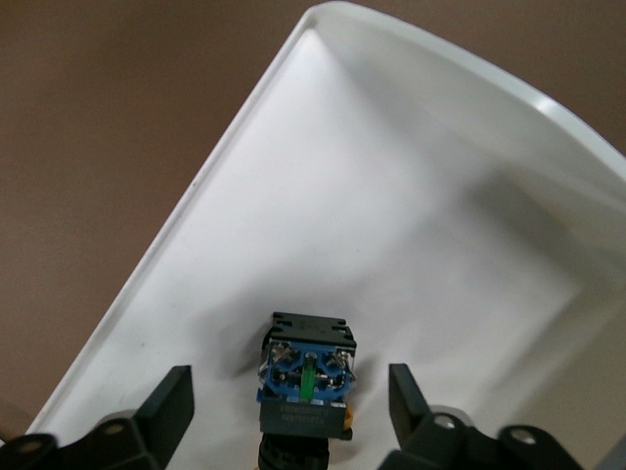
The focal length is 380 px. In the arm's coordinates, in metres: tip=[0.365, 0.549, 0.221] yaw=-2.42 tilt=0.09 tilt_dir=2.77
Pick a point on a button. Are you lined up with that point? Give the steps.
Button: pixel (305, 378)
Where the gripper would land: (290, 374)
Error right in the picture: about 0.006 m
Error up in the picture: about 0.012 m
Picture right, in the arm's axes = (cos(yaw), sin(yaw)) = (cos(-2.42), sin(-2.42)) = (-0.751, -0.661)
Picture up, in the arm's axes = (-sin(yaw), cos(yaw)) = (0.661, -0.751)
Move = error right * picture right + error up * picture up = 0.006 * (-0.751, -0.661) + 0.012 * (0.661, -0.751) = (0.003, -0.013) m
New position = tip + move = (0.365, 0.549) + (0.003, -0.013) = (0.368, 0.536) m
Length of the move = sqrt(0.003^2 + (-0.013)^2) = 0.013 m
Lined up (within 0.02 m)? 0.013 < 0.02, so yes
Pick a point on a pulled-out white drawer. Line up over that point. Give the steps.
Pulled-out white drawer: pixel (293, 196)
Where the gripper would land: (290, 374)
Error right in the picture: about 0.004 m
Error up in the picture: about 0.077 m
Picture right, in the arm's axes = (cos(yaw), sin(yaw)) = (cos(-2.42), sin(-2.42)) = (-0.751, -0.661)
Picture up, in the arm's axes = (-sin(yaw), cos(yaw)) = (0.661, -0.751)
Move = error right * picture right + error up * picture up = 0.004 * (-0.751, -0.661) + 0.077 * (0.661, -0.751) = (0.048, -0.060) m
New position = tip + move = (0.365, 0.549) + (0.048, -0.060) = (0.413, 0.489) m
Length of the move = sqrt(0.048^2 + (-0.060)^2) = 0.077 m
Lined up to begin with (within 0.02 m)? 0.077 >= 0.02, so no
